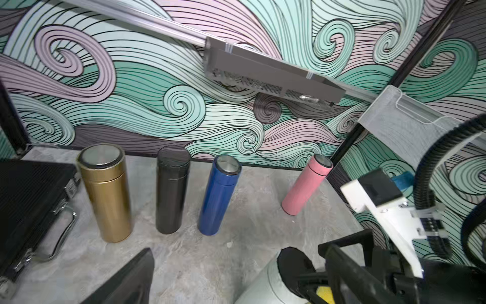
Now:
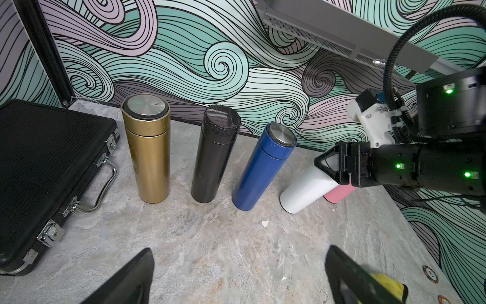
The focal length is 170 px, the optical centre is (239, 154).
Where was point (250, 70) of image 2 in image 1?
[206, 106]
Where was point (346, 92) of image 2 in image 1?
[293, 117]
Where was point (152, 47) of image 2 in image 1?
[112, 94]
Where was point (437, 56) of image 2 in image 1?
[347, 89]
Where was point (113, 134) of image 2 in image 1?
[73, 178]
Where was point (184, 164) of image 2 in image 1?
[148, 198]
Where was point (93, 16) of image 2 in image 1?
[51, 71]
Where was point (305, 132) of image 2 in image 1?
[265, 153]
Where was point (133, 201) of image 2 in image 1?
[95, 242]
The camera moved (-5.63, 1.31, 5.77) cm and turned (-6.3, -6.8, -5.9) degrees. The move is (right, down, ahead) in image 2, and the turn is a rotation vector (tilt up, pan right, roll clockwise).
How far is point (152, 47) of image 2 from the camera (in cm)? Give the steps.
Match in image 1: (112, 94)
Lens distortion: small, but non-square pixels can throw off triangulation
Estimated depth ≈ 46.5 cm
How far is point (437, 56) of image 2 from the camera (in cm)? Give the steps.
Match in image 1: (347, 89)
Lens distortion: small, but non-square pixels can throw off triangulation
Estimated depth ≈ 36.6 cm
